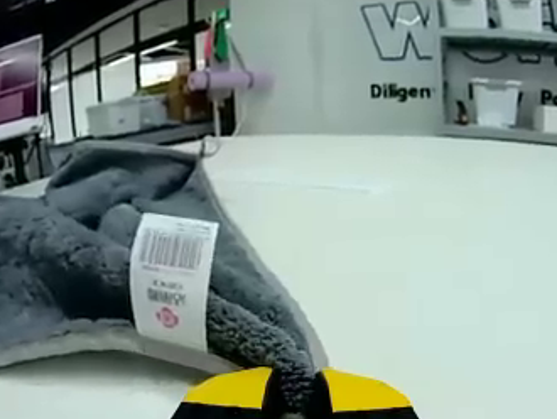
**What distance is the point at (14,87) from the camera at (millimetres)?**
Around 728 mm

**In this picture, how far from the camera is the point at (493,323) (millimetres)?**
Around 149 mm

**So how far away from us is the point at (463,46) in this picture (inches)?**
Around 82.8 in

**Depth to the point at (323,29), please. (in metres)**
Around 2.576 m

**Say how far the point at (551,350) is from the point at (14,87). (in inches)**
Around 43.7 in

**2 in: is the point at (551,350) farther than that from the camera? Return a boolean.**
True

